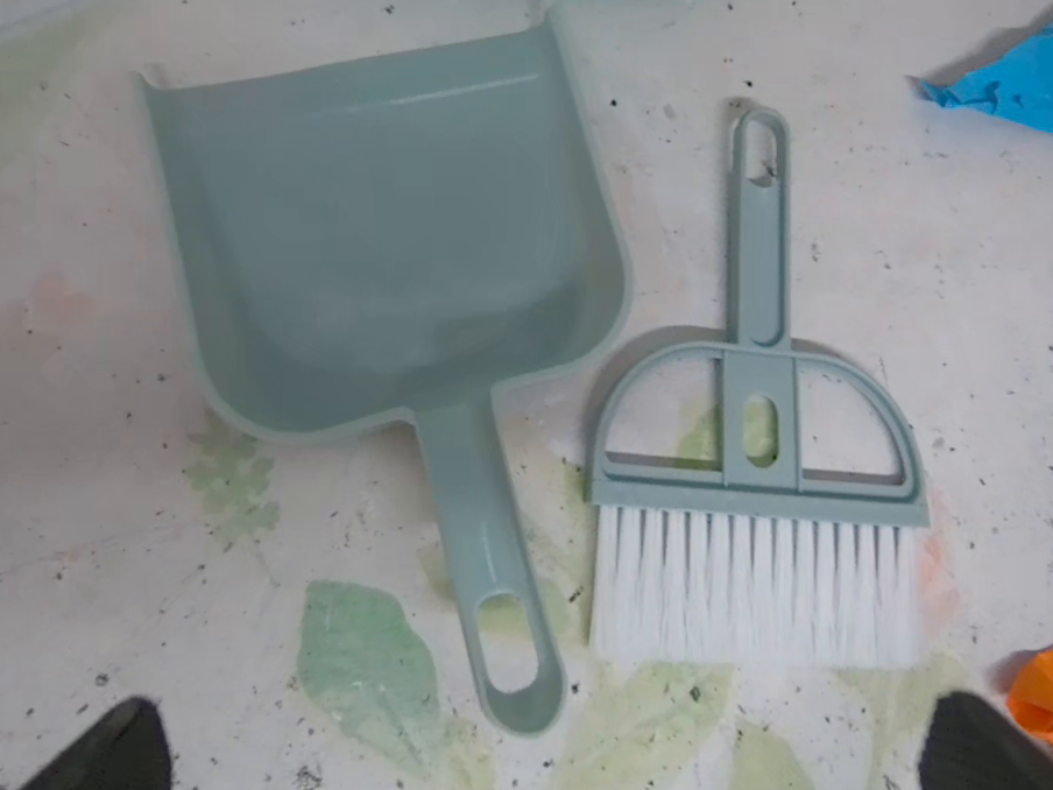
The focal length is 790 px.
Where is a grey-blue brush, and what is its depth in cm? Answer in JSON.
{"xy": [756, 562], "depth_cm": 23.8}
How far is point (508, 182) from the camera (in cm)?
25.2
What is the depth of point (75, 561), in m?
0.20
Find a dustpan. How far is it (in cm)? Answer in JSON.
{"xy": [390, 217], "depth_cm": 24.1}
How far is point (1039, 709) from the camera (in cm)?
23.2
